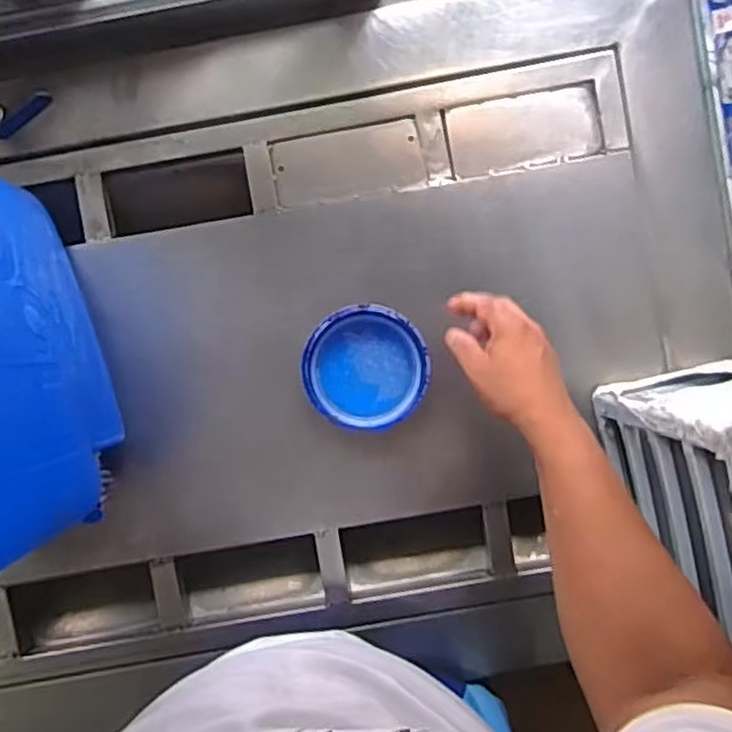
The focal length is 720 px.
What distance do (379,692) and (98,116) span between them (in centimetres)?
61.4

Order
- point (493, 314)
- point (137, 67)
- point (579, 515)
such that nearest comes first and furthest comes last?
point (579, 515) → point (493, 314) → point (137, 67)

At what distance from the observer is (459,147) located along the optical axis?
0.74 m

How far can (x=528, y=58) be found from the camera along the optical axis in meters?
0.73

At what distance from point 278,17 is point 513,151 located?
0.27 meters

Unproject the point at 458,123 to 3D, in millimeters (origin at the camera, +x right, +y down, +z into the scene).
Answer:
(95, -249, 735)

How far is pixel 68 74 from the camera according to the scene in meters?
0.72

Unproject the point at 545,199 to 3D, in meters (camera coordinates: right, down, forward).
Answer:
(0.187, -0.173, 0.744)

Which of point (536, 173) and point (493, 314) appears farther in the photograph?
point (536, 173)

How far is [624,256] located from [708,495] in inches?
11.46

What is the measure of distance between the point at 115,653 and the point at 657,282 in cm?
70.2

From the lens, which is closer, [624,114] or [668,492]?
[668,492]

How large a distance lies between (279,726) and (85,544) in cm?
43.8

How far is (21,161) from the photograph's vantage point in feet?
2.42

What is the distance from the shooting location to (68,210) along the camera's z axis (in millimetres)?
732

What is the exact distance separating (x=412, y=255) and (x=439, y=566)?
13.43 inches

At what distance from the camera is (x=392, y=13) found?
0.74m

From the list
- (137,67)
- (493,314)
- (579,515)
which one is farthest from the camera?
(137,67)

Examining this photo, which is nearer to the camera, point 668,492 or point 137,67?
point 668,492

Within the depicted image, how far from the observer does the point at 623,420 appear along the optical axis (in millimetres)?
668

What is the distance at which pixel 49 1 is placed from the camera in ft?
2.17

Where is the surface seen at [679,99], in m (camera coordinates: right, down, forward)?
(0.323, -0.274, 0.736)

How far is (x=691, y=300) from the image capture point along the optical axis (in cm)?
74.5
